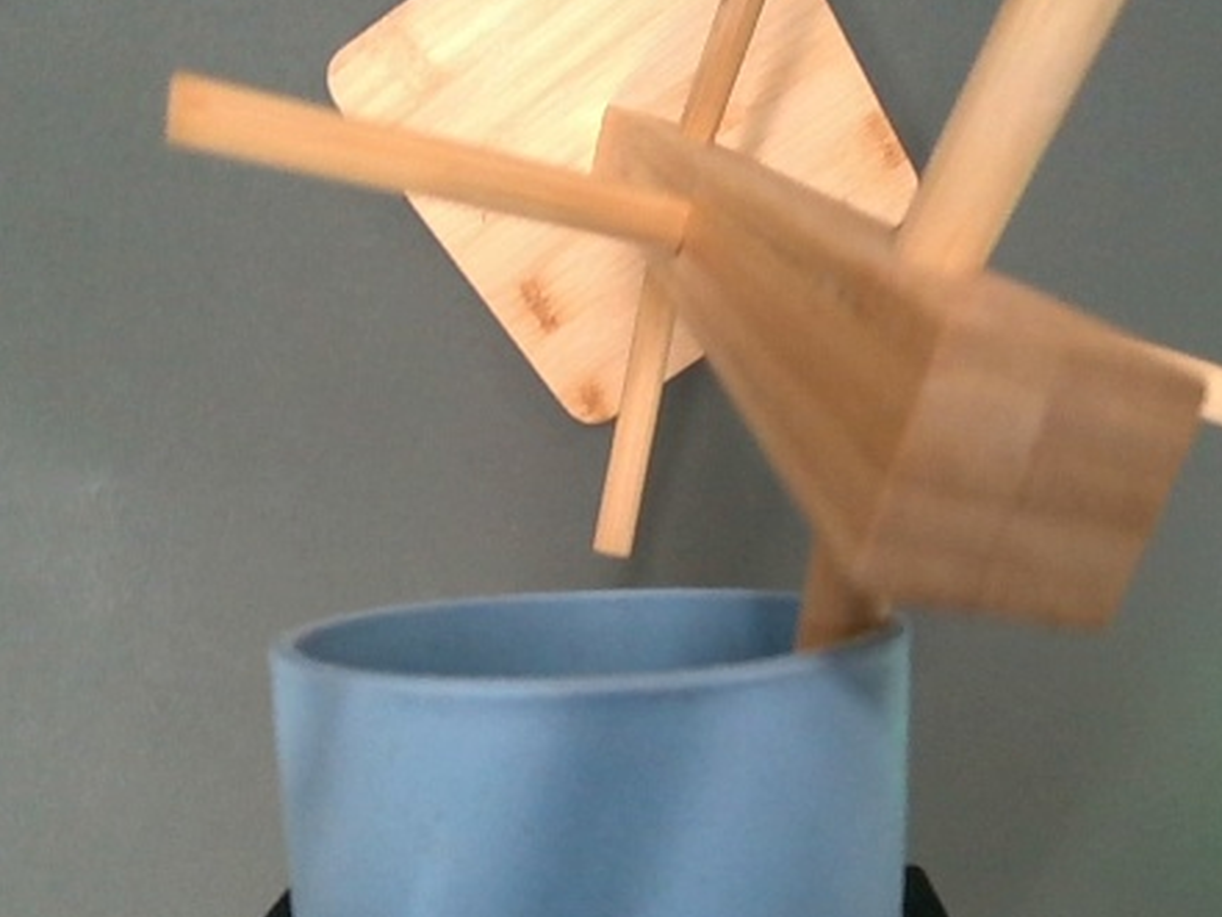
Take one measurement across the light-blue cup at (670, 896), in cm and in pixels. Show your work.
Real size ≈ 6.7 cm
Opposite edges: (295, 896), (899, 896)
Size in the image = 899 − 295 = 604 px
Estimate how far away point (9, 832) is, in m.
0.47
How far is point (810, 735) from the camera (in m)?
0.11
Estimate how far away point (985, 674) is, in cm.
51.8
